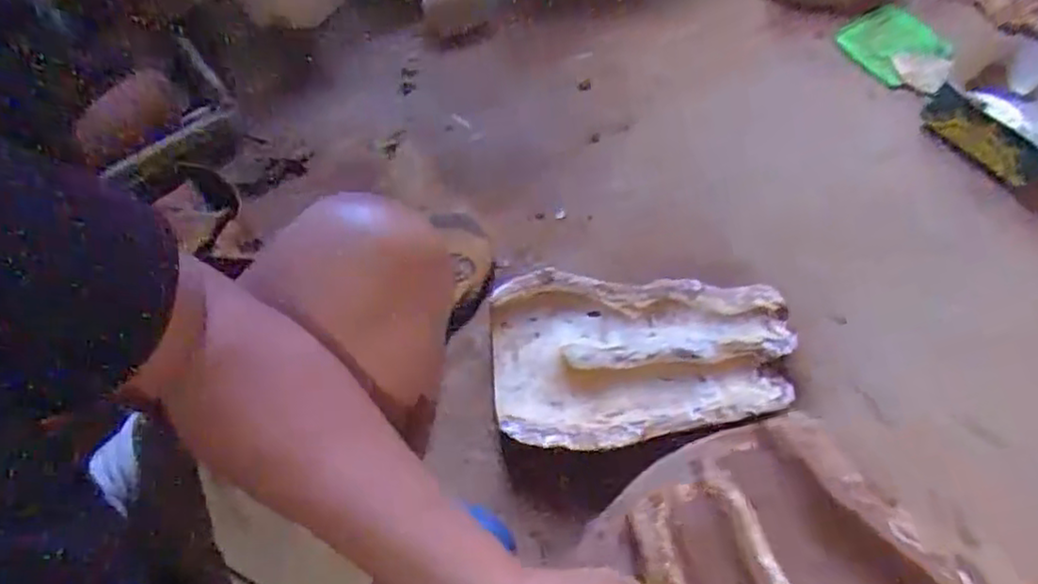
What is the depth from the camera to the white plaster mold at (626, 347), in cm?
85.1
